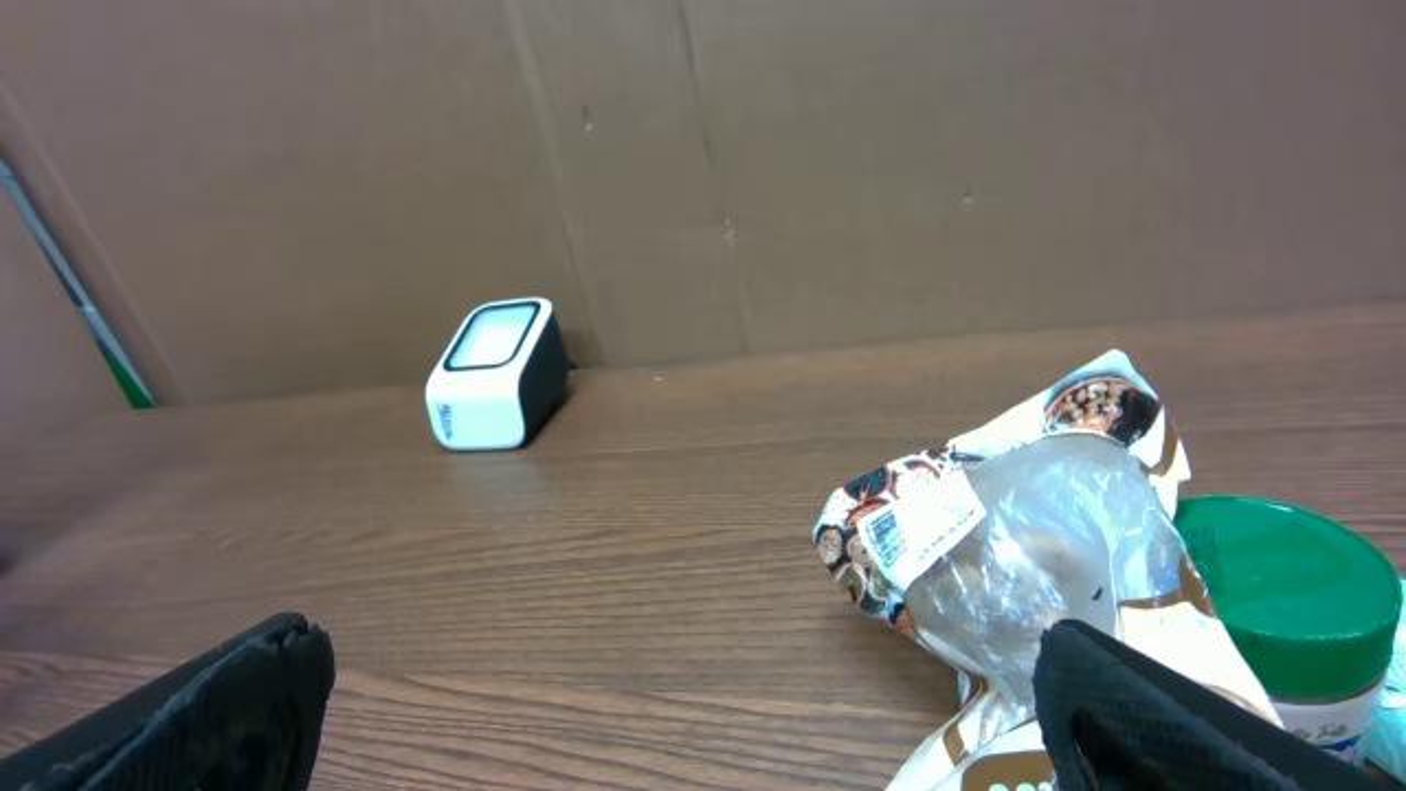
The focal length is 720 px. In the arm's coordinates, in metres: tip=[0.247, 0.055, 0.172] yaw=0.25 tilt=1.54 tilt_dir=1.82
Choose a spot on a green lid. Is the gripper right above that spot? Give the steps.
Green lid: at (1301, 581)
Going straight down, the gripper lands: below the picture
Offset right in the picture: about 0.162 m
Offset up in the picture: about 0.095 m
Picture right, in the arm's axes = (cos(yaw), sin(yaw)) = (cos(0.25), sin(0.25)) = (0.969, 0.247)
Picture up, in the arm's axes = (-sin(yaw), cos(yaw)) = (-0.247, 0.969)
Move = offset right * picture right + offset up * picture up = 0.162 * (0.969, 0.247) + 0.095 * (-0.247, 0.969) = (0.134, 0.132) m
Target = tip + move = (0.247, 0.055) + (0.134, 0.132) = (0.381, 0.187) m
Distance to move = sqrt(0.134^2 + 0.132^2) = 0.188 m
Lined up (within 0.02 m)? 0.188 >= 0.02, so no
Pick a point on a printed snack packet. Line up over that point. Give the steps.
Printed snack packet: at (1002, 535)
Going straight down, the gripper lands: below the picture
Offset right in the picture: about 0.088 m
Offset up in the picture: about 0.132 m
Picture right, in the arm's axes = (cos(yaw), sin(yaw)) = (cos(0.25), sin(0.25)) = (0.969, 0.247)
Picture up, in the arm's axes = (-sin(yaw), cos(yaw)) = (-0.247, 0.969)
Move = offset right * picture right + offset up * picture up = 0.088 * (0.969, 0.247) + 0.132 * (-0.247, 0.969) = (0.053, 0.150) m
Target = tip + move = (0.247, 0.055) + (0.053, 0.150) = (0.300, 0.205) m
Distance to move = sqrt(0.053^2 + 0.150^2) = 0.159 m
Lined up already (within 0.02 m)? 0.159 >= 0.02, so no
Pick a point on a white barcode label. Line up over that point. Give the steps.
White barcode label: at (914, 528)
Going straight down, the gripper lands: below the picture
Offset right in the picture: about 0.063 m
Offset up in the picture: about 0.154 m
Picture right, in the arm's axes = (cos(yaw), sin(yaw)) = (cos(0.25), sin(0.25)) = (0.969, 0.247)
Picture up, in the arm's axes = (-sin(yaw), cos(yaw)) = (-0.247, 0.969)
Move = offset right * picture right + offset up * picture up = 0.063 * (0.969, 0.247) + 0.154 * (-0.247, 0.969) = (0.023, 0.165) m
Target = tip + move = (0.247, 0.055) + (0.023, 0.165) = (0.270, 0.220) m
Distance to move = sqrt(0.023^2 + 0.165^2) = 0.167 m
Lined up already (within 0.02 m)? 0.167 >= 0.02, so no
